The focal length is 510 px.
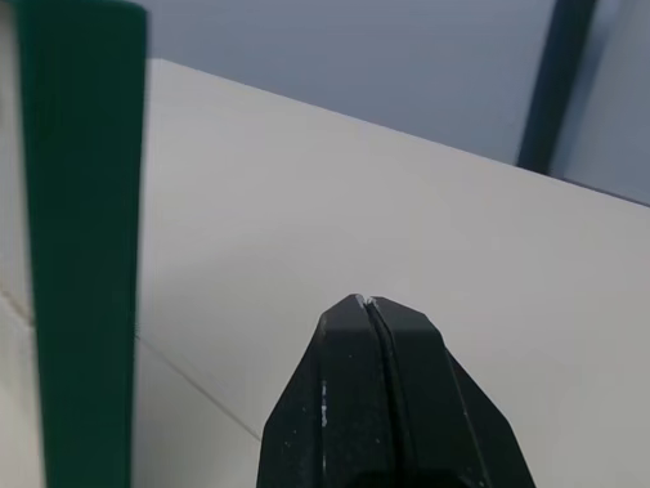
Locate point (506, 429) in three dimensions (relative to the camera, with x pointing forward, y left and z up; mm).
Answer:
(66, -24, -25)

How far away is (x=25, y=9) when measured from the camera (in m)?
0.09

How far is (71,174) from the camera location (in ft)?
0.36

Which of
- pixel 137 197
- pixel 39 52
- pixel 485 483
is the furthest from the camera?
pixel 137 197

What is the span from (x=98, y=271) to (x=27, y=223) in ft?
0.06

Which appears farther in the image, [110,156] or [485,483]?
[110,156]

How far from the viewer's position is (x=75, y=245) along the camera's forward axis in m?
0.11

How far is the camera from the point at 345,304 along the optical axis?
86mm

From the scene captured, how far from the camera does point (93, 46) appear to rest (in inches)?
4.07

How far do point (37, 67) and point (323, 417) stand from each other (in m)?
0.09

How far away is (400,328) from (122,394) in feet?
0.32

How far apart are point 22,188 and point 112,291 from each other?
0.03 meters

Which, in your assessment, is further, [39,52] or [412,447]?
[39,52]

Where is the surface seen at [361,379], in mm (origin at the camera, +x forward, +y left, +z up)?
(66, -5, -18)

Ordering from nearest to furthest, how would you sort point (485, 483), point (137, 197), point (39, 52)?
1. point (485, 483)
2. point (39, 52)
3. point (137, 197)

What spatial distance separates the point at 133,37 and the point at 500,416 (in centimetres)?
10.1

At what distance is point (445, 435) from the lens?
6.0 centimetres

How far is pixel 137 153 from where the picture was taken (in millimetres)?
117

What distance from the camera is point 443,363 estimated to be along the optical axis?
7.0 centimetres

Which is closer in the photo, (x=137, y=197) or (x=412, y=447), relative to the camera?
(x=412, y=447)

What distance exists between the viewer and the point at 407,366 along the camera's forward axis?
0.225ft

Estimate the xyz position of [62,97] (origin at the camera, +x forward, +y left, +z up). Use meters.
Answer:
(0.103, 0.054, 0.030)
